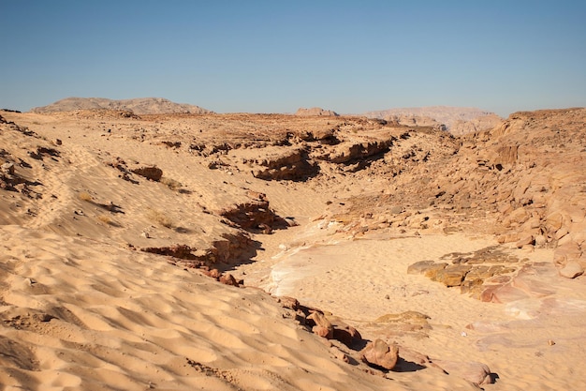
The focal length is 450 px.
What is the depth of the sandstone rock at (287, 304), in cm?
509.8
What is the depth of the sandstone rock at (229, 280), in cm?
553.9
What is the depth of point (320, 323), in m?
4.55
